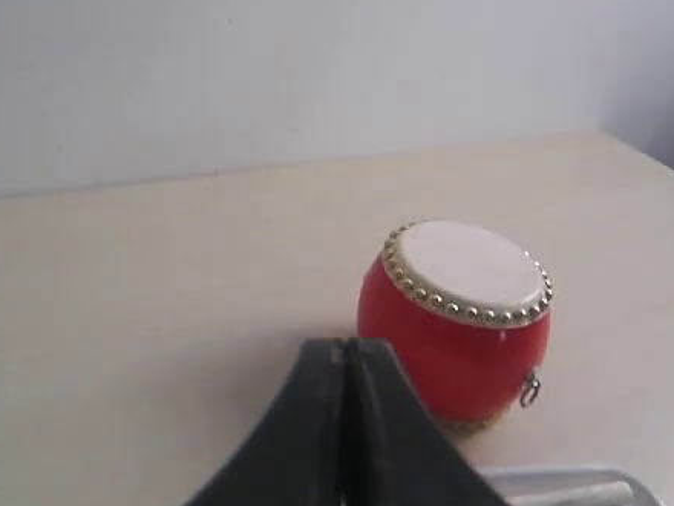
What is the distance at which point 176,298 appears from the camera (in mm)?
603

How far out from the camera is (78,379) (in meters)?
0.516

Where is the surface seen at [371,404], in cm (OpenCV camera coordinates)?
(0.4, 1.9, 9.5)

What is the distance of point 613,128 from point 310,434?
3.572 ft

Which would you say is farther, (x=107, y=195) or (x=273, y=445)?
(x=107, y=195)

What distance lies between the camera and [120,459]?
1.541 feet

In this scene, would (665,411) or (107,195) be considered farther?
(107,195)

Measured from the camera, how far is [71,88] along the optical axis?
2.116 feet

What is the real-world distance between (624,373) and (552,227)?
0.227m

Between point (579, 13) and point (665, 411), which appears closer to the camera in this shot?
point (665, 411)

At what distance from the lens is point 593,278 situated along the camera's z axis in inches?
29.21

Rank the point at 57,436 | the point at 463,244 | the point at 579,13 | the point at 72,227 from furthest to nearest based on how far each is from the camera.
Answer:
the point at 579,13 → the point at 72,227 → the point at 463,244 → the point at 57,436

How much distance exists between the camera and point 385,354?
0.110 metres

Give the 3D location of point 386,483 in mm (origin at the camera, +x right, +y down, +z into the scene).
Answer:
(5, 23, 79)

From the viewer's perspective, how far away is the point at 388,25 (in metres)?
0.769

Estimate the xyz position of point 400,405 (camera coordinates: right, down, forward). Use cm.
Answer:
(0.8, 1.9, 9.6)

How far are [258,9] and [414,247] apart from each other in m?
0.299

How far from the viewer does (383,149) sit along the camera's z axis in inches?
34.48

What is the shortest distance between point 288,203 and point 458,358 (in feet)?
1.050

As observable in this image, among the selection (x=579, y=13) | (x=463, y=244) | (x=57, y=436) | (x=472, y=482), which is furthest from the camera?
(x=579, y=13)

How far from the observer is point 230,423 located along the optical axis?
1.662 feet

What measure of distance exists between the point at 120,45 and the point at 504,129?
0.515m

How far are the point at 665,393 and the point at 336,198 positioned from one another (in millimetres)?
354
